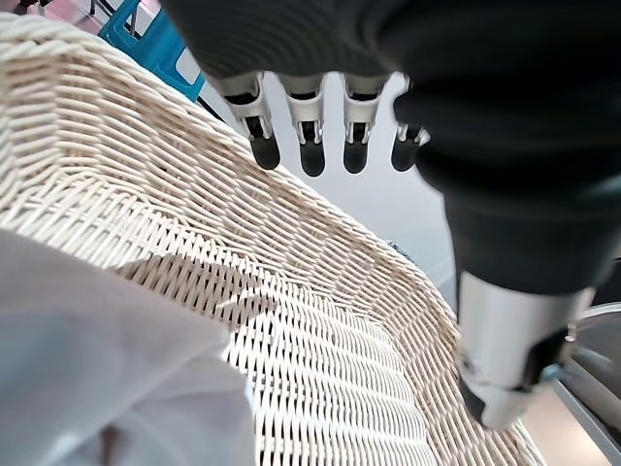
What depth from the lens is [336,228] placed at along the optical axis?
0.26m

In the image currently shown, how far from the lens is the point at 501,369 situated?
0.234 feet

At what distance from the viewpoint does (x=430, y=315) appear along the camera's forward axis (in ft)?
1.03

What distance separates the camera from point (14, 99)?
14.2 cm

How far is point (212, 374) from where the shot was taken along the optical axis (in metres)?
0.10

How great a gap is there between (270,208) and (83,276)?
0.14m

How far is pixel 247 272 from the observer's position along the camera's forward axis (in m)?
0.24

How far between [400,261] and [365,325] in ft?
0.24

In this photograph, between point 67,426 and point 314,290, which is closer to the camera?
point 67,426

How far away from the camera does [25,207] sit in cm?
15.2

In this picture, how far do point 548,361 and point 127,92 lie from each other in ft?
0.74

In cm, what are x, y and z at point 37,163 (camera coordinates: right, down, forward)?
(-15.2, -4.7, 16.4)

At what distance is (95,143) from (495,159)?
216 mm

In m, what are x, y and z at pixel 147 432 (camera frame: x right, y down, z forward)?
(-0.047, 0.050, 0.083)

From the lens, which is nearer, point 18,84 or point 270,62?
point 270,62

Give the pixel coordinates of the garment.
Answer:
[97,358]

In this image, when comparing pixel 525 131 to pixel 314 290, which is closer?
pixel 525 131

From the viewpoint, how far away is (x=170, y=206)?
216mm
